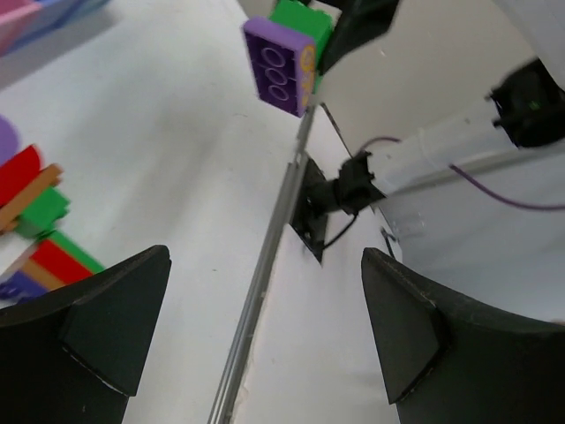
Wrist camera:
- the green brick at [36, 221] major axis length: 4 cm.
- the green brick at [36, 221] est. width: 2 cm.
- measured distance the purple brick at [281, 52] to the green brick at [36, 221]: 21 cm.
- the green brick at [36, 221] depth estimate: 25 cm.
